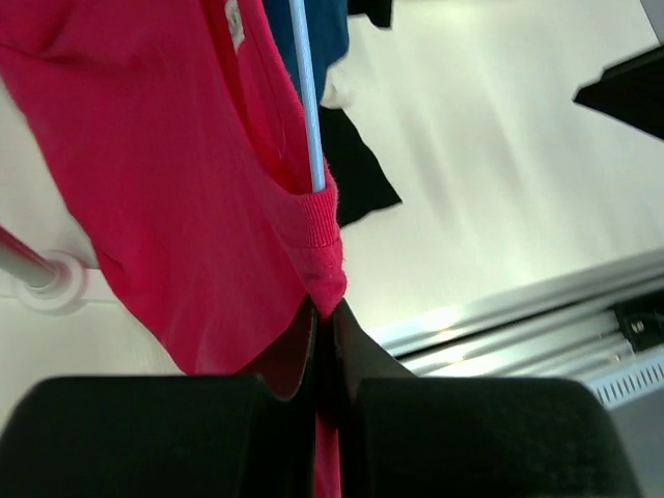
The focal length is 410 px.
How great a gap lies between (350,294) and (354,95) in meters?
0.257

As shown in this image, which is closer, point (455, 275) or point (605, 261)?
point (455, 275)

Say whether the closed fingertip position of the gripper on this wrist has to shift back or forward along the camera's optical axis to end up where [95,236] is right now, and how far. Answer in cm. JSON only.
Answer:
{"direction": "forward", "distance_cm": 22.9}

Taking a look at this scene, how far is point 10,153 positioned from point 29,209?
62mm

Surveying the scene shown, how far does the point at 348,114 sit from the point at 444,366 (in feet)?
1.075

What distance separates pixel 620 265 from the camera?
1.849 ft

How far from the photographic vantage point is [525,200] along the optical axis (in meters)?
0.548

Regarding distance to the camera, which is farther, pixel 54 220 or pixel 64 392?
pixel 54 220

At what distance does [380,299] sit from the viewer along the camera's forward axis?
1.520 feet

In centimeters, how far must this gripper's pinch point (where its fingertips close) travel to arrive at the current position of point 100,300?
31.8

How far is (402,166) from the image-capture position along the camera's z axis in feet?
1.680

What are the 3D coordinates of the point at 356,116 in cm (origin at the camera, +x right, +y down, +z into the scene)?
(2.9, -17.3, 51.3)

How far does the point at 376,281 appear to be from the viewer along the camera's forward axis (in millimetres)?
467

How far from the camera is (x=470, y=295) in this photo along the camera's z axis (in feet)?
1.617

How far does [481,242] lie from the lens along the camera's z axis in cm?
51.5

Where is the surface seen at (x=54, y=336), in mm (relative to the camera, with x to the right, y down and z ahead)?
(-262, 79, 375)

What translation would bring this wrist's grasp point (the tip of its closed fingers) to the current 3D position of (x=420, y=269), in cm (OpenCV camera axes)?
(10.6, 0.0, 33.6)

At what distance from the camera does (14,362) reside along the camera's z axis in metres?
0.362

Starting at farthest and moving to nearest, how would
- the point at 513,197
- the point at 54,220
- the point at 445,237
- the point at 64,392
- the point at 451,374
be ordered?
the point at 513,197
the point at 445,237
the point at 451,374
the point at 54,220
the point at 64,392

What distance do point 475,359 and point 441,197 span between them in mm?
202

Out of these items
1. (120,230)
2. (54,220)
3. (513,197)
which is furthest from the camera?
(513,197)

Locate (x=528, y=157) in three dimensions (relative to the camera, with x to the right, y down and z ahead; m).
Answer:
(0.275, -0.135, 0.568)

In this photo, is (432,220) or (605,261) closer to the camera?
(432,220)

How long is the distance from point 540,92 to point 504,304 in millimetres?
337

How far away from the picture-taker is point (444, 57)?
22.54 inches

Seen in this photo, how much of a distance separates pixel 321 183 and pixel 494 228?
1.494ft

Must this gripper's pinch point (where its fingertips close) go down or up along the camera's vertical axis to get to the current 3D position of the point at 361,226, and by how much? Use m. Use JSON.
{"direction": "up", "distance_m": 0.050}
